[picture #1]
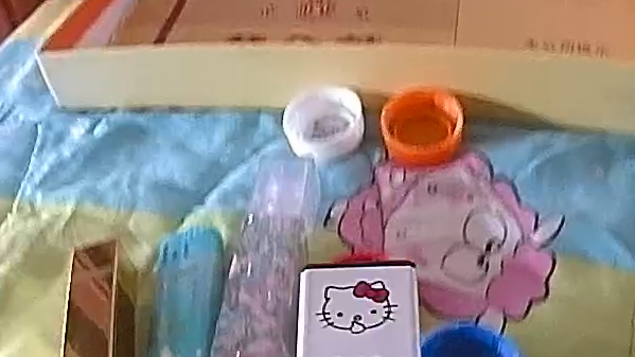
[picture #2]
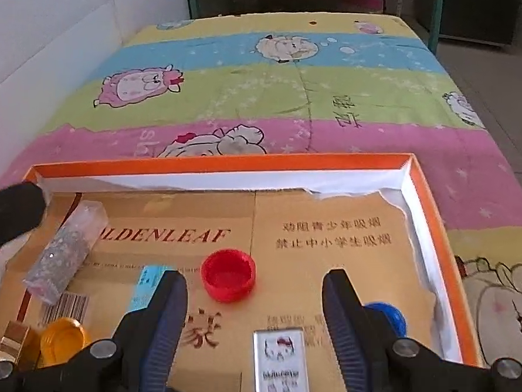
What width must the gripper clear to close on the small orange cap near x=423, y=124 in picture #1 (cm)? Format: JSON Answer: {"answer_cm": 3.3}
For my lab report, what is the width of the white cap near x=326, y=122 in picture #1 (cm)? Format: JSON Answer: {"answer_cm": 3.3}
